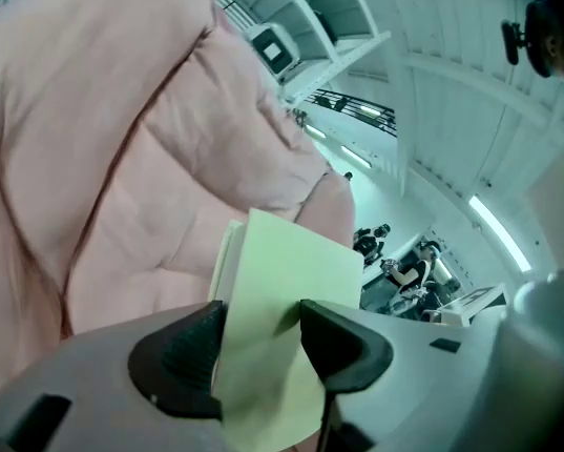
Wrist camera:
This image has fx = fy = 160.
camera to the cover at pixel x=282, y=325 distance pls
Approximately 9.3 centimeters.

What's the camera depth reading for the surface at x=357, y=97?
Approximately 392.4 centimeters.

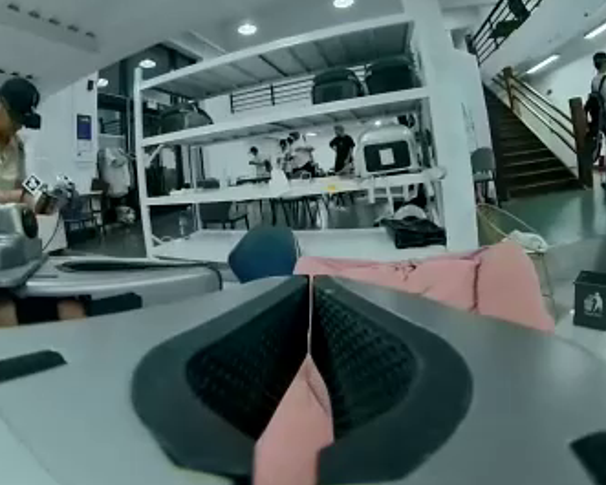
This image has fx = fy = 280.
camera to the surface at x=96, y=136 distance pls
Approximately 424.2 centimeters.

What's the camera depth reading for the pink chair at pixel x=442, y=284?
Approximately 69.8 centimeters.

